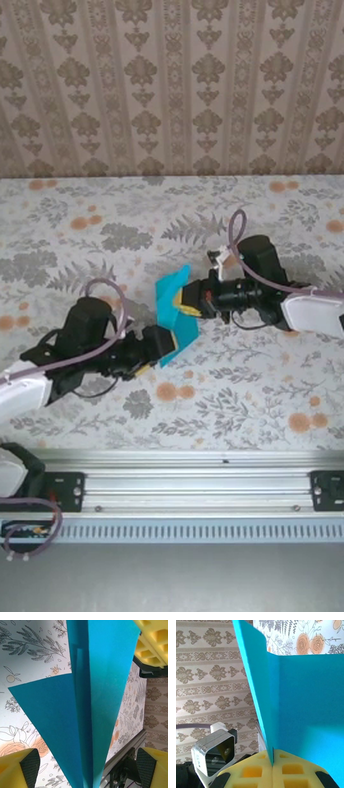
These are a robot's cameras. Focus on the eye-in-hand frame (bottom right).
shallower of point (327, 669) and point (339, 627)	Point (327, 669)
shallower of point (318, 645) and the broad flat panel at (326, 707)	The broad flat panel at (326, 707)
shallower of point (320, 653) and point (291, 631)	Point (320, 653)
depth reading for point (314, 751)	137 mm
